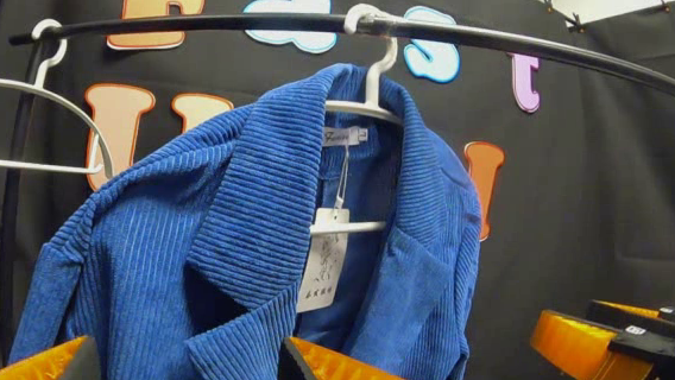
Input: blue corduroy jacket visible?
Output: yep
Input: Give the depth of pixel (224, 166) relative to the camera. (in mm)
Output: 197 mm
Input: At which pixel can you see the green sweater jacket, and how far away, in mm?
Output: I'd need a view that shows the green sweater jacket, and this one doesn't.
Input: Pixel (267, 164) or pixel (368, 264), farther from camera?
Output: pixel (368, 264)
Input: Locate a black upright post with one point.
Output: (7, 239)
